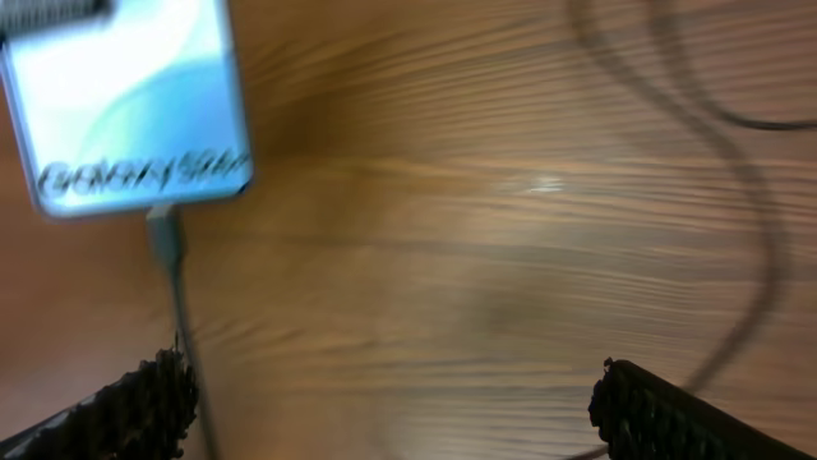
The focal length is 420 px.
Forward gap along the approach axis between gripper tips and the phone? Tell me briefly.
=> 9.2 centimeters more.
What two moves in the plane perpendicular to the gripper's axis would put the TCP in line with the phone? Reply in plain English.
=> 10.7 centimeters to the left and 5.6 centimeters up, then it's aligned.
